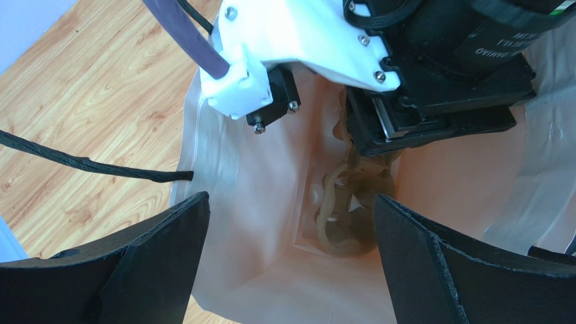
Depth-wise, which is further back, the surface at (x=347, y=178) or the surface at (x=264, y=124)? Looks like the surface at (x=347, y=178).
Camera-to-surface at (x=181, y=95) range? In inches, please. Estimated at 16.8 inches.
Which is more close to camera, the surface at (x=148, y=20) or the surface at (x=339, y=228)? The surface at (x=339, y=228) is closer.
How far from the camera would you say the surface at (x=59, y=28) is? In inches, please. The surface at (x=59, y=28) sits about 18.2 inches away.
